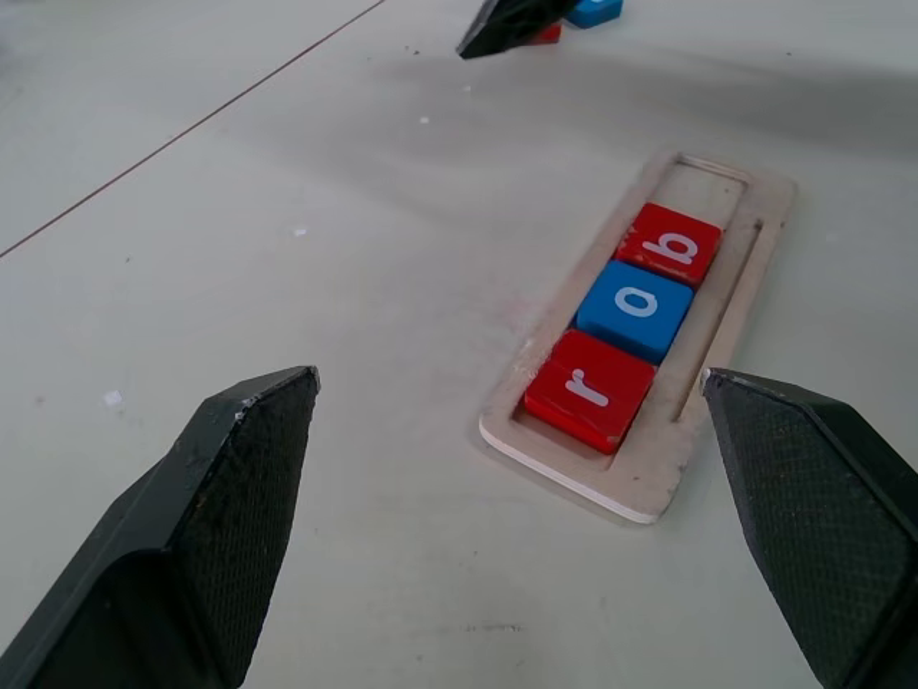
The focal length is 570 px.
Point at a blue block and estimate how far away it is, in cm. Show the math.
Location: (633, 309)
Endpoints: (591, 289), (677, 328)
Span in pixels = √((677 - 591)² + (328 - 289)²) = 94 px
Actual span ≈ 3.2 cm
Depth = focal length × actual span / span in pixels = 570 × 3.2 / 94 = 19.4 cm
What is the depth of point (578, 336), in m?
0.19
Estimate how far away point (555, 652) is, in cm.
13.9
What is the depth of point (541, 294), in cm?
21.2
